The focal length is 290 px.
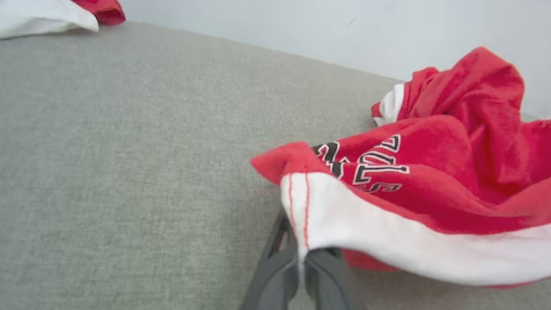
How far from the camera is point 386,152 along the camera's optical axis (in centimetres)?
14.8

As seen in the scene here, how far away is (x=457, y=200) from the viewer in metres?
0.13

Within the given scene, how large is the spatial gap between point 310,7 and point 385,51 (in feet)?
0.67

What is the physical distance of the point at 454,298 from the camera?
149 mm

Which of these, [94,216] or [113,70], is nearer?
[94,216]

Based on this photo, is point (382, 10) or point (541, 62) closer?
point (382, 10)

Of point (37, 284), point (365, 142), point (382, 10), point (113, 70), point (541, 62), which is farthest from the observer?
point (541, 62)

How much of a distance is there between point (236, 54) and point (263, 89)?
0.07 meters

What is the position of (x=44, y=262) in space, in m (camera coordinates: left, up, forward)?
(0.087, -0.041, 0.111)

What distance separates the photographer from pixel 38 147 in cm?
14.6

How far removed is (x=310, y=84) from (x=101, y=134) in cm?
18.4

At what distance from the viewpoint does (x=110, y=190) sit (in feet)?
0.45

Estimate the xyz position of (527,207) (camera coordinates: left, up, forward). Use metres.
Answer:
(-0.124, -0.026, 0.135)

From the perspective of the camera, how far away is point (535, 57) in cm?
71.9

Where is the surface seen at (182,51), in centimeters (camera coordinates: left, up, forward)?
(8.2, 9.1, 26.6)

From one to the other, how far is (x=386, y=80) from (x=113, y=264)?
0.36 m

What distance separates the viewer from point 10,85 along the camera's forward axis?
173 millimetres

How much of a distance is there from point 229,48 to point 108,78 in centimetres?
13.7

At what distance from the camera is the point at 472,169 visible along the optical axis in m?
0.15

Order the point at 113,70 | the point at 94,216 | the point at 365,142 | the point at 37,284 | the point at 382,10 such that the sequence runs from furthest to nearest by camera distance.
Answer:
the point at 382,10 → the point at 113,70 → the point at 365,142 → the point at 94,216 → the point at 37,284

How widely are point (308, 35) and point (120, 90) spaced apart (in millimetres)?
486

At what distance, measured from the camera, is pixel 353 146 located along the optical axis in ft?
0.50
